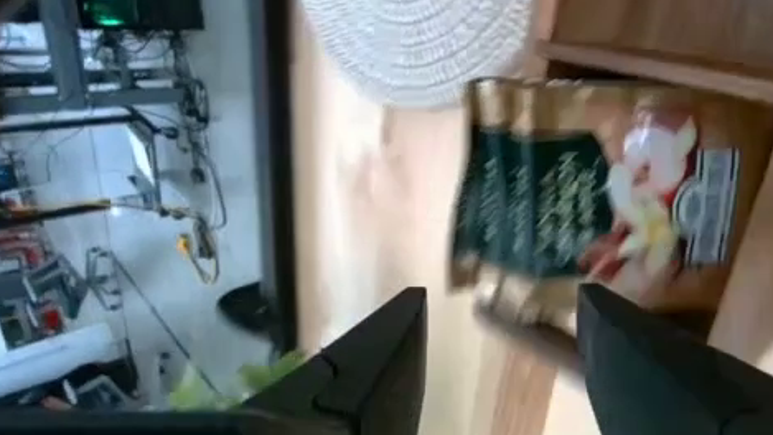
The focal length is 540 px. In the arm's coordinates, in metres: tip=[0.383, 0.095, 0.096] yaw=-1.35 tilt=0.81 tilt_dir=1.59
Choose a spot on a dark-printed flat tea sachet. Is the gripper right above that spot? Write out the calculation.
Dark-printed flat tea sachet: at (595, 206)
Where the gripper would land: (640, 257)
Gap right in the image ≈ -0.009 m
Gap up in the image ≈ 0.014 m
Image right, in the arm's axes = (cos(yaw), sin(yaw)) = (cos(-1.35), sin(-1.35)) = (0.219, -0.976)
Image up, in the arm's axes = (-sin(yaw), cos(yaw)) = (0.976, 0.219)
Move = gap right × image right + gap up × image up = -0.009 × (0.219, -0.976) + 0.014 × (0.976, 0.219) = (0.012, 0.012) m
New position = tip + move = (0.383, 0.095) + (0.012, 0.012) = (0.395, 0.107) m
Distance to move = √(0.012² + 0.012²) = 0.017 m
Lined up (within 0.02 m)? 0.017 < 0.02, so yes
